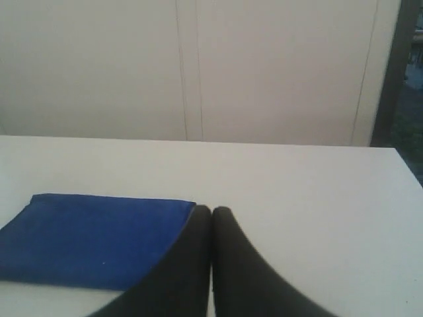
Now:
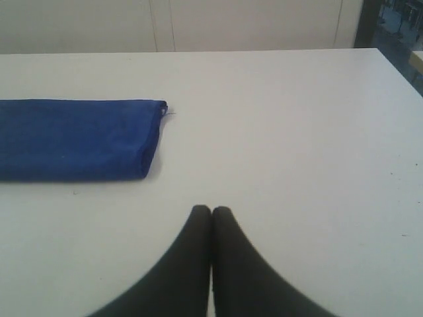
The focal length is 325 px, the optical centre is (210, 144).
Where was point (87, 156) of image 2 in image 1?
[126, 263]
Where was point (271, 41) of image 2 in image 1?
[291, 124]
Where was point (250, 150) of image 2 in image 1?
[273, 261]
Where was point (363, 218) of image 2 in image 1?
out of view
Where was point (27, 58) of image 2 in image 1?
[72, 143]
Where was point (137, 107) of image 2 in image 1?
[170, 209]
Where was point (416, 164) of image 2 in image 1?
out of view
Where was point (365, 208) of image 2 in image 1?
out of view
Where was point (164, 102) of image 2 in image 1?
[195, 203]
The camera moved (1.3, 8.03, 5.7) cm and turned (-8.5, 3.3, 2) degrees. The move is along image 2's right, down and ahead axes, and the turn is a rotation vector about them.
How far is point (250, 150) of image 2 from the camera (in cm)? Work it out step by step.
Match in image 1: (273, 261)
Lens distortion: small
Without the rotation = (273, 261) rotated by (8.5, -3.3, -2) degrees = (255, 206)
Parallax in y = 206 - 150 = 56 px
Pixels from centre = 206 - 144 = 62 px
Depth = (focal length * move down - pixels from centre * move ahead) / parallax = (325 * 8.03 - 62 * 5.7) / 56 = (2609.75 - 353.4) / 56 = 2256.35 / 56 = 40.3 cm
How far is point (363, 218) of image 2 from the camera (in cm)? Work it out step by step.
Match in image 1: out of view, so can't triangulate
Estimated depth ≈ 31.8 cm
